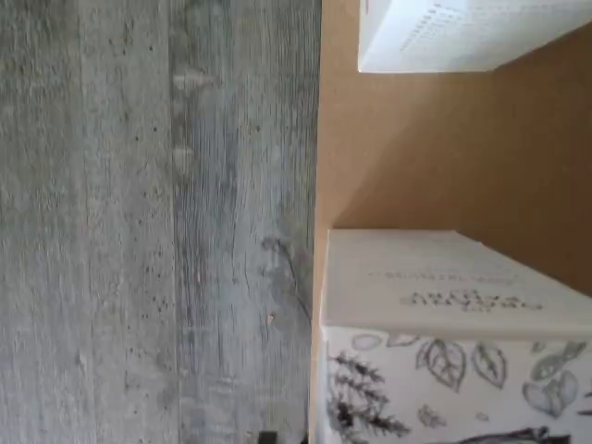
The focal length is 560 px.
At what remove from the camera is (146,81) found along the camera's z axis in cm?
34.7

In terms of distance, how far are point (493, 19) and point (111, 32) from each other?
0.848 feet

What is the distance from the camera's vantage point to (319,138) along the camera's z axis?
28.4 cm

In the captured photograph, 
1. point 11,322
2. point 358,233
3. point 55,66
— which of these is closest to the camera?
point 358,233

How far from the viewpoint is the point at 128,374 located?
37.4 centimetres

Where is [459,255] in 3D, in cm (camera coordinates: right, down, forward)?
(5.4, 0.8, 19.4)

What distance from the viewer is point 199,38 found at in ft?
1.129

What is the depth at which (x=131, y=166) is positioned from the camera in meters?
0.354

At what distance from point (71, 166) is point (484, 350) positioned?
1.036 feet

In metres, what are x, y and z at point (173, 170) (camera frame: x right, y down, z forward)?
(-0.083, -0.039, 0.355)

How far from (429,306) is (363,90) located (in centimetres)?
18.2

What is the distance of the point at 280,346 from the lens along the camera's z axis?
0.371 m

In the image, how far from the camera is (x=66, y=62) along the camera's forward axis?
346mm

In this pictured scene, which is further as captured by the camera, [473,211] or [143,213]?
[143,213]

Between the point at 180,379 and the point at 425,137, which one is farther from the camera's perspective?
the point at 180,379

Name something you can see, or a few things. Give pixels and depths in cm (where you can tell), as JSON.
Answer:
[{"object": "leaf-printed band", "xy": [444, 369]}, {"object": "pale board", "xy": [426, 167], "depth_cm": 28.2}]

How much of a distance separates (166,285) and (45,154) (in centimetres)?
11.1

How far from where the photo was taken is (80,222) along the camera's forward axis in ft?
1.179
